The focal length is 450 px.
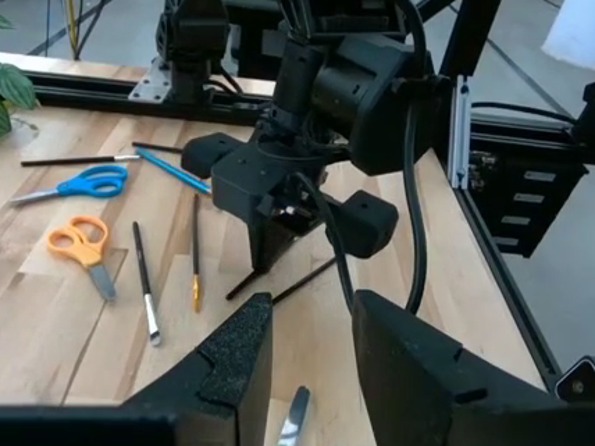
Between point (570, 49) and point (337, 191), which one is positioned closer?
point (337, 191)

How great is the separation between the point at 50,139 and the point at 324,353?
44.2cm

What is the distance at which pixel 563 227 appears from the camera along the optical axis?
209.8 cm

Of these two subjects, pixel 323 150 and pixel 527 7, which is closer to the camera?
pixel 323 150

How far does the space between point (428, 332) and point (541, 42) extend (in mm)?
5062

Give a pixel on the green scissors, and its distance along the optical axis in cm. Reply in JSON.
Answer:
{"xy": [288, 442], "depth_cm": 29.6}

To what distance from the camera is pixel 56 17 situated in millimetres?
3428

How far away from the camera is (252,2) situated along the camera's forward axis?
40.47 inches

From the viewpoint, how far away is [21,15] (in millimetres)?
3412

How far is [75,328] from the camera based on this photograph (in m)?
0.345

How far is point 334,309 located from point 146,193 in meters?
0.247

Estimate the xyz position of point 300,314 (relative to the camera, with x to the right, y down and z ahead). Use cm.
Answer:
(0.2, 8.0, 39.0)

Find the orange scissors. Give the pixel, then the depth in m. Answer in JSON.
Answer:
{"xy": [79, 243], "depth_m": 0.409}

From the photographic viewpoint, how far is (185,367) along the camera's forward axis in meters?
0.067

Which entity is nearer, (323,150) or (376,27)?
(376,27)

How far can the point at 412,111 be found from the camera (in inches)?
10.66

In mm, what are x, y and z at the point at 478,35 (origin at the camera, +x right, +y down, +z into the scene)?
(226, -235, 579)

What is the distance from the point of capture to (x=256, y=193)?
0.983 feet

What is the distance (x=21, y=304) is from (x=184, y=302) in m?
0.132
